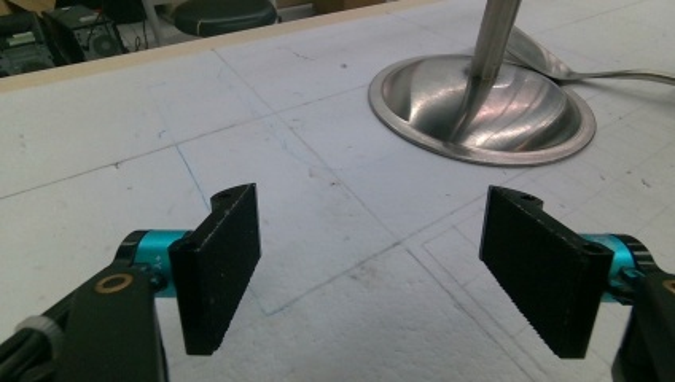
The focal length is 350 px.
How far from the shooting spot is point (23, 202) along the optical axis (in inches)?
6.64

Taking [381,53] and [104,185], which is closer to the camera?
[104,185]

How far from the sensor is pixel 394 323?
0.126 m

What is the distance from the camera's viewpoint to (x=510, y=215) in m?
0.089

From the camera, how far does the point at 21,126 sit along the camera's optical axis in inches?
8.56

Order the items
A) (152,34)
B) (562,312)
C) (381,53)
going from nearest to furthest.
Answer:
1. (562,312)
2. (381,53)
3. (152,34)

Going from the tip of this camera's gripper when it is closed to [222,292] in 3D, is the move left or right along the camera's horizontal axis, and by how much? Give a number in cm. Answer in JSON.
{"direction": "left", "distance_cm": 3.5}

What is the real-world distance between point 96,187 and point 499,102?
241mm

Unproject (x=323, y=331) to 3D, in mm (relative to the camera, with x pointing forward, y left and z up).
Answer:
(123, 5, -50)

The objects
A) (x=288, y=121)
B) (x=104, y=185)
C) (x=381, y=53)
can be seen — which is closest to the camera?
(x=104, y=185)

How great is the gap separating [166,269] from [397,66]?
0.247 m

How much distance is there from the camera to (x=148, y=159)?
194mm

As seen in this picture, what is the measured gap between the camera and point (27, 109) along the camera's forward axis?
232 millimetres

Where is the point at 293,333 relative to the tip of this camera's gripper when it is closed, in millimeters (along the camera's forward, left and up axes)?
(9, 25, -43)

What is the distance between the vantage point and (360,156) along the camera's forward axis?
0.646 ft

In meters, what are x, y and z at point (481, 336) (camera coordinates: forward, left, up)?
(0.122, -0.051, -0.052)

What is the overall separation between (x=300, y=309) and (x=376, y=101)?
15.6 centimetres

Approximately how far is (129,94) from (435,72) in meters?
0.224

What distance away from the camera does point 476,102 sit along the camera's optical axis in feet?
0.732

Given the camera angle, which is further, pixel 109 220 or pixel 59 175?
pixel 59 175

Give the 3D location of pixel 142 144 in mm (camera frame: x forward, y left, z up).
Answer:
(205, 116, 28)

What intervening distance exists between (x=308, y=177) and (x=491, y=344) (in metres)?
0.112

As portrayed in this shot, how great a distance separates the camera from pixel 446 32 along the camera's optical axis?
344mm

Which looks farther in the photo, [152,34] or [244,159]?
[152,34]

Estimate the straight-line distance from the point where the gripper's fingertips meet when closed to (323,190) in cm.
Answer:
6.6

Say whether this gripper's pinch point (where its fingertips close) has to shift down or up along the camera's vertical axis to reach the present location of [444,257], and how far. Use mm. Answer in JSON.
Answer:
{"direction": "down", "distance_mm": 21}

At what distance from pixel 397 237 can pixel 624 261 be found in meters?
0.090
